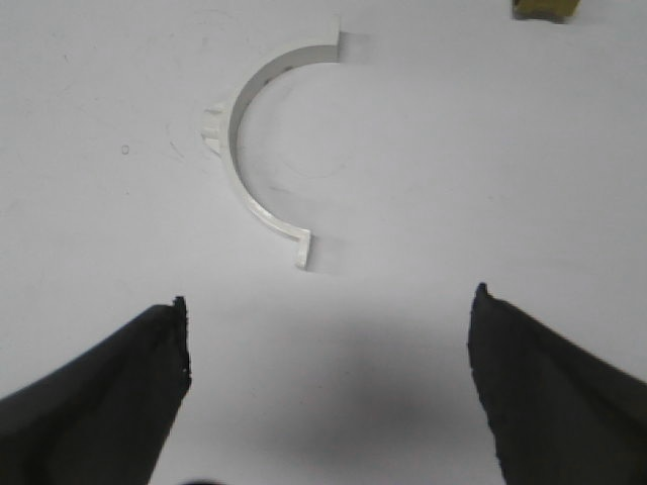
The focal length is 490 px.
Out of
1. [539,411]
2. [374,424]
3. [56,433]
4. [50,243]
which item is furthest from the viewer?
[50,243]

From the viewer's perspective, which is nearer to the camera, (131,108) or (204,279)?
(204,279)

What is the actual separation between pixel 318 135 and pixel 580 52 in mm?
172

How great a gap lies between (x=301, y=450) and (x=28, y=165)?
233 mm

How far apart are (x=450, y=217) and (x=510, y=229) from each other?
35mm

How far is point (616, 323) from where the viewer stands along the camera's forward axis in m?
0.279

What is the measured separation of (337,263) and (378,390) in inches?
2.92

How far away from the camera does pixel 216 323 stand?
0.932ft

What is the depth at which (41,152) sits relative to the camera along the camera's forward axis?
305mm

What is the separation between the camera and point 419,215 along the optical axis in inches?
11.58

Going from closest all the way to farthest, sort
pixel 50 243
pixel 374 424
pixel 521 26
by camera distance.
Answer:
pixel 374 424 → pixel 50 243 → pixel 521 26

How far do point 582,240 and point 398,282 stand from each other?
0.358 ft

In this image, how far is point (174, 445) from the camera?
27.2cm

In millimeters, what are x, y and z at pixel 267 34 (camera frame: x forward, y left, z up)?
(319, 37, 119)

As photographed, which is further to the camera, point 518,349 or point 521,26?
point 521,26

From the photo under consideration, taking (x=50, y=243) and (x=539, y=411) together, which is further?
(x=50, y=243)

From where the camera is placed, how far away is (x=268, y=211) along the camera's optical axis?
0.975 feet

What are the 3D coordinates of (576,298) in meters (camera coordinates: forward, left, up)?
(0.283, -0.143, -0.044)

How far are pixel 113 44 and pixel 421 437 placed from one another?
30.0cm

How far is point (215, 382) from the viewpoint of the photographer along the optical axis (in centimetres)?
27.8

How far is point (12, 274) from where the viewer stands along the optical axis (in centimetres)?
29.2

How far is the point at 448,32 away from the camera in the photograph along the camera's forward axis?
0.317 metres

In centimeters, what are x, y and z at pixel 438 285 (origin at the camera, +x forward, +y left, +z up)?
(28.6, -6.6, -3.8)
